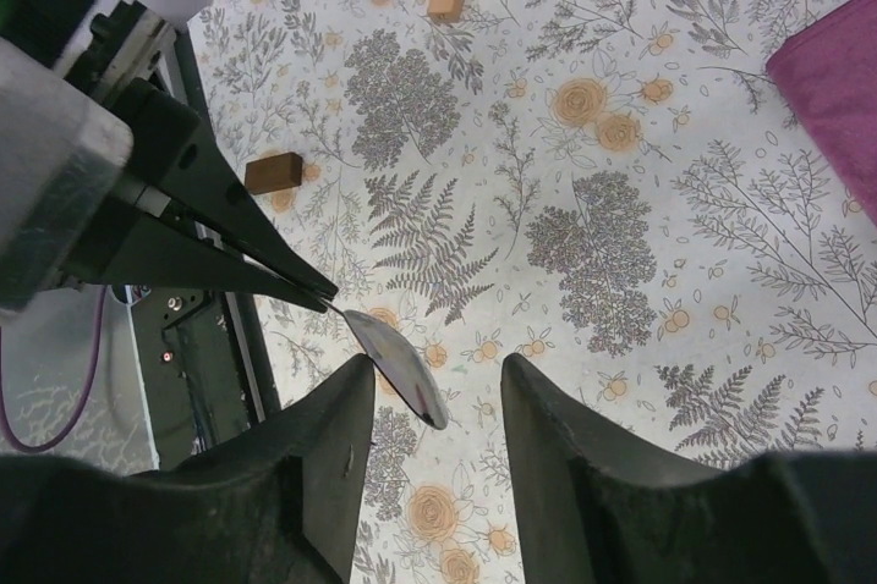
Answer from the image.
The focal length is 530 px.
Compared with the jaws, the cloth near x=865, y=88 is off to the right.
Only counting the approach direction, the cloth near x=865, y=88 is forward of the fingertip plane by 20.6 cm.
